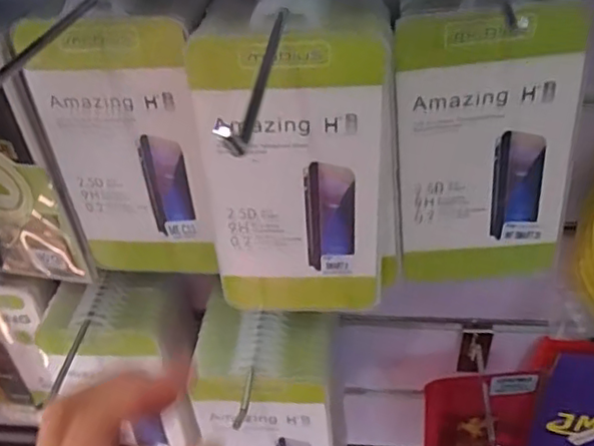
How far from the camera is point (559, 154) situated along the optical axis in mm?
320

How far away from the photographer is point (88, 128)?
0.339 metres

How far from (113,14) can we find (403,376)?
0.388 m

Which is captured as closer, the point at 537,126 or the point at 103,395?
the point at 103,395

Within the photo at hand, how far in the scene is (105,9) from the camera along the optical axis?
0.963 feet

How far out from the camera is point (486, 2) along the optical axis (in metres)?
0.276

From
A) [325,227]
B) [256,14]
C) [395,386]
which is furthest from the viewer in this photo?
[395,386]

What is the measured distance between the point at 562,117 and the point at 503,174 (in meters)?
0.041

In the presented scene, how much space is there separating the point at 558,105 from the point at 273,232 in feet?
0.508

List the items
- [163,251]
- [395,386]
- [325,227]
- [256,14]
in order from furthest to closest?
[395,386] → [163,251] → [325,227] → [256,14]

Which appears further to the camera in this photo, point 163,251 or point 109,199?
point 163,251

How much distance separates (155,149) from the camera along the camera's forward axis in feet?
1.121

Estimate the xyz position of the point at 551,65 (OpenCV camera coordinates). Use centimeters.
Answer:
(11.9, -7.3, 29.1)

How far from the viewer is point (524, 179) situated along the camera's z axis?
13.10 inches

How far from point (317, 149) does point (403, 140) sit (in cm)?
5.0

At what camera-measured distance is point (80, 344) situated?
16.03 inches

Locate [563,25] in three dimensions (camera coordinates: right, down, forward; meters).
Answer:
(0.120, -0.089, 0.280)

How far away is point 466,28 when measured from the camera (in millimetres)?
284

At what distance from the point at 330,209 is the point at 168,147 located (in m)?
0.095

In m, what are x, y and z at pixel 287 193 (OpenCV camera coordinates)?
(-0.005, -0.015, 0.315)

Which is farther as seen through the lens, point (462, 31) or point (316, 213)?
point (316, 213)

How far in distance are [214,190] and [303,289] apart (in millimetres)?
155

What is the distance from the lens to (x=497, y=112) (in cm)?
30.9
